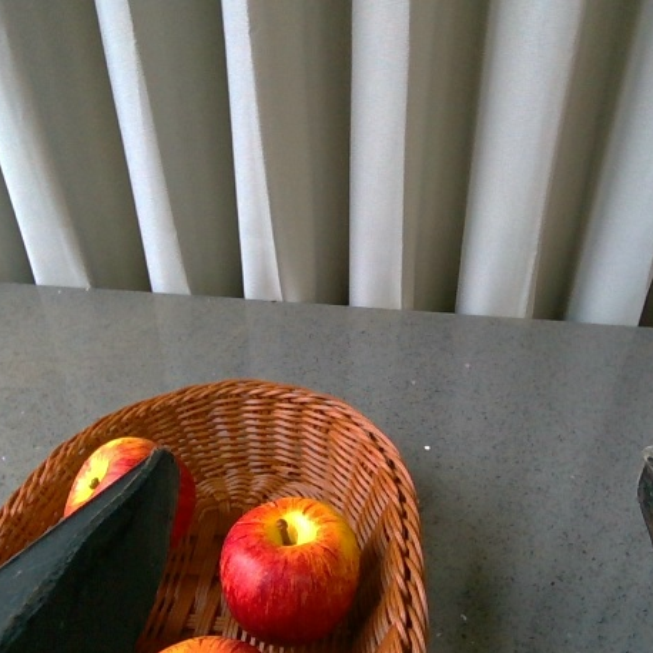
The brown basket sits 43.0 cm from the camera.
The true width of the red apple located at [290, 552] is 7.0 cm.
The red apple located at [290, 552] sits 27.9 cm from the camera.
